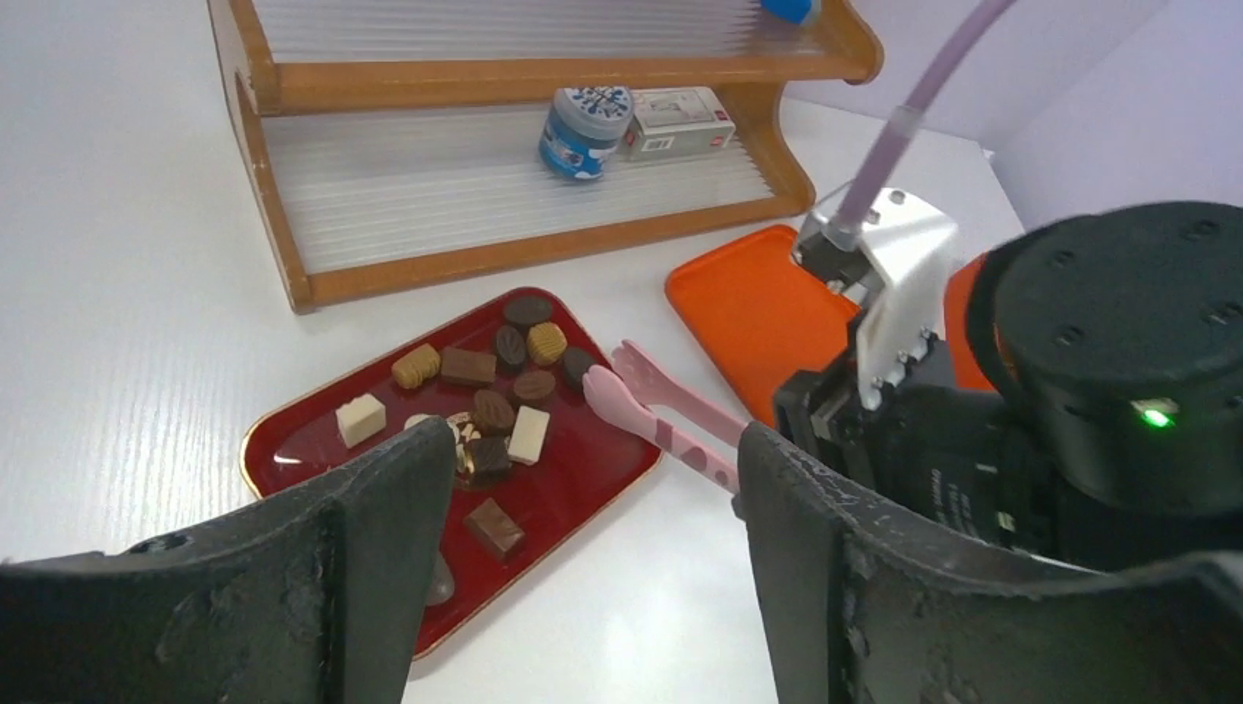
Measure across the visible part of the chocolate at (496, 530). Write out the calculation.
True span ≈ 3.5 cm
Edge pixels: (476, 509), (515, 551)
Apparent span = √((515 − 476)² + (551 − 509)²) = 57 px
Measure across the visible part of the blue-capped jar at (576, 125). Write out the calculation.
True span ≈ 6.1 cm
Edge pixels: (548, 116), (619, 140)
Apparent span = √((619 − 548)² + (140 − 116)²) = 75 px
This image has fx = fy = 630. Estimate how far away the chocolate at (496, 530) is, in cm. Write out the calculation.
Depth = focal length × true span ÷ apparent span = 630 × 3.5 ÷ 57 = 38.7 cm
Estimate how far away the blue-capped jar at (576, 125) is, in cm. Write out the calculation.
Depth = focal length × true span ÷ apparent span = 630 × 6.1 ÷ 75 = 51.2 cm
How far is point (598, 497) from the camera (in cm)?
43.7
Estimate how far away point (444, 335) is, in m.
0.444
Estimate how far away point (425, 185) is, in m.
0.508
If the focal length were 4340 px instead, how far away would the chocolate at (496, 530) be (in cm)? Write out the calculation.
Depth = focal length × true span ÷ apparent span = 4340 × 3.5 ÷ 57 = 266.5 cm
